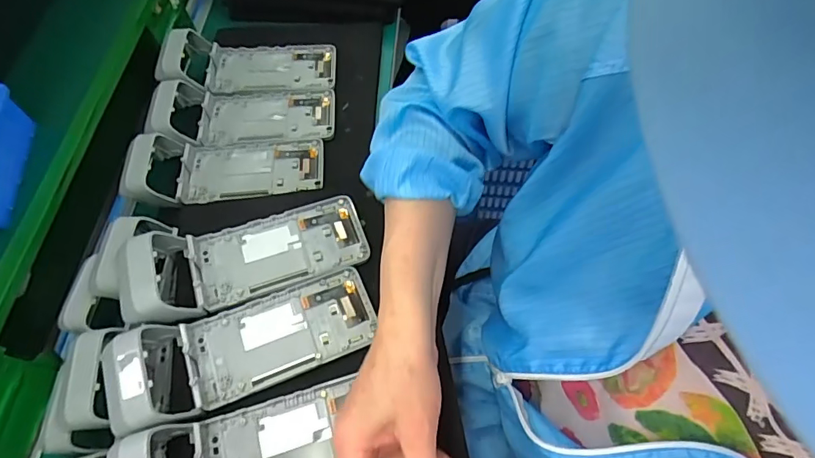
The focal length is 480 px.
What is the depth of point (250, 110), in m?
0.58
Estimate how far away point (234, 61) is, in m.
0.62
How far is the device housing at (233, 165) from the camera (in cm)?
56.7
